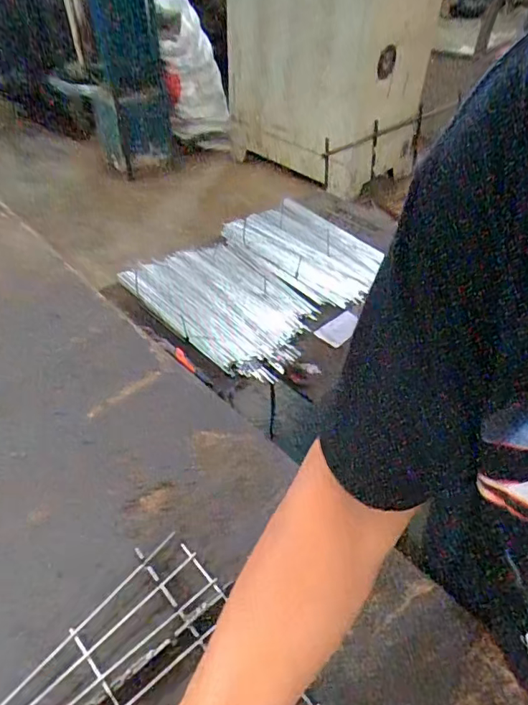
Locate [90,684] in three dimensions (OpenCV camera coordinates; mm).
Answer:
(-143, 274, 421)

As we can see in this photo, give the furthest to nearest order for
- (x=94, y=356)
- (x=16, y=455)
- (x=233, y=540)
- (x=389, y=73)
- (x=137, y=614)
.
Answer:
(x=389, y=73) → (x=94, y=356) → (x=16, y=455) → (x=233, y=540) → (x=137, y=614)

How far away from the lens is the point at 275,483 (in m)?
0.569

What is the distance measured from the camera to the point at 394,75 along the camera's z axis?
2083mm

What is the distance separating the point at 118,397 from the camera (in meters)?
0.640

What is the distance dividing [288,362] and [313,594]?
59.5 centimetres

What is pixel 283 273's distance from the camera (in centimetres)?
107.2

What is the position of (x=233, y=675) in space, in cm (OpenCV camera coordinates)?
(-1.9, 19.8, 31.4)

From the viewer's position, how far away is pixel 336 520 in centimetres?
33.2

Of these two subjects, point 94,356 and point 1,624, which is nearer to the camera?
point 1,624

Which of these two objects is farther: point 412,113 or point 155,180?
point 155,180

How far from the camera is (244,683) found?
310 millimetres

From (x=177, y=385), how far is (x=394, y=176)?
229.0cm

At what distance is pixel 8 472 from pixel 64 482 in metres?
0.069

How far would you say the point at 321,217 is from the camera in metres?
1.203

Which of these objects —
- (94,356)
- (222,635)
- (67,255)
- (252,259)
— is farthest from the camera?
(67,255)

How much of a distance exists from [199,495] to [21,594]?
7.53 inches

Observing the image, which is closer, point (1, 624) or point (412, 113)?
point (1, 624)

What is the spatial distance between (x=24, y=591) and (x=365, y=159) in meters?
2.335

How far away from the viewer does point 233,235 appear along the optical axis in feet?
3.806

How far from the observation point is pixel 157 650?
429 mm

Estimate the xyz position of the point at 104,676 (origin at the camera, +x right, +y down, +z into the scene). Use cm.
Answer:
(-13.2, 26.8, 42.2)

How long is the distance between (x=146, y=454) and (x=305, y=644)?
319 mm
